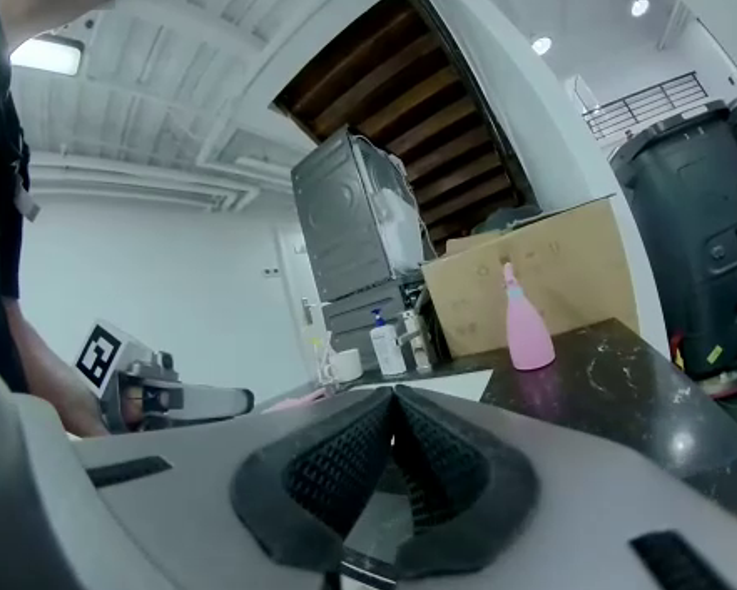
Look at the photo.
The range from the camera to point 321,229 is 1.3 m.
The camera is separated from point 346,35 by 1.2 m.
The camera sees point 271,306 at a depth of 2.7 m.
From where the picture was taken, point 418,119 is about 1.7 m away.
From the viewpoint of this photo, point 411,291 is 1.1 m away.
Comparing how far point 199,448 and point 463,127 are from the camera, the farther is point 463,127.
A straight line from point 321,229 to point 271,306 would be 1.7 m long.
